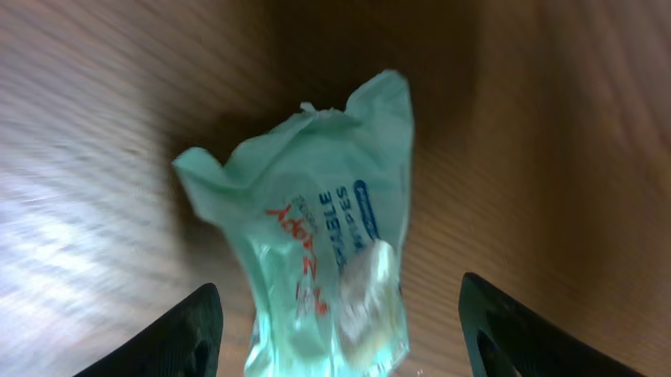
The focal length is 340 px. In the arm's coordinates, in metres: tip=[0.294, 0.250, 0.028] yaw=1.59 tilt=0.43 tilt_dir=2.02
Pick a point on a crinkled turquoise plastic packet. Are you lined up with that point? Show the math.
Crinkled turquoise plastic packet: pixel (304, 199)
Going straight down, the gripper lands at: (322, 297)
Offset right in the picture ~ -0.002 m
Offset up in the picture ~ 0.029 m
Picture right, in the arm's axes = (cos(yaw), sin(yaw)) = (cos(1.59), sin(1.59)) = (-0.019, 1.000)
Picture up, in the arm's axes = (-sin(yaw), cos(yaw)) = (-1.000, -0.019)
Move = offset right * picture right + offset up * picture up = -0.002 * (-0.019, 1.000) + 0.029 * (-1.000, -0.019) = (-0.029, -0.003) m
Target = tip + move = (0.294, 0.250) + (-0.029, -0.003) = (0.265, 0.247) m
Distance to move = sqrt((-0.029)**2 + (-0.003)**2) = 0.029 m
Lined up (within 0.02 m)? 0.029 >= 0.02, so no
